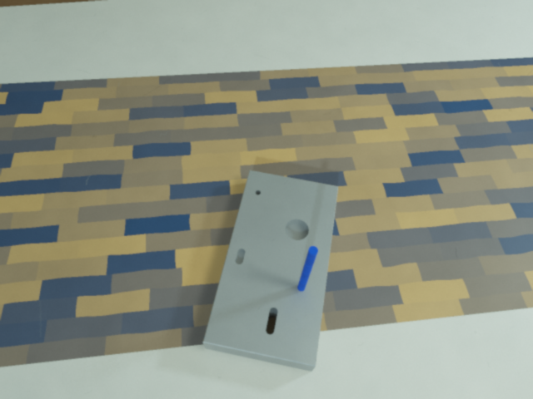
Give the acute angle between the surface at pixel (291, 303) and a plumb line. 90 deg
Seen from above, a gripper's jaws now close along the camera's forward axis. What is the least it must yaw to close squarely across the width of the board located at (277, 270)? 79 deg
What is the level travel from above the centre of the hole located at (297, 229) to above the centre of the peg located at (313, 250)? 2 inches
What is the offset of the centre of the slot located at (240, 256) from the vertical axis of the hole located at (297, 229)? 2 inches
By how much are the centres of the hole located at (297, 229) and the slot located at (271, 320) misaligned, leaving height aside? 3 inches
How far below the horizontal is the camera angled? 58 deg
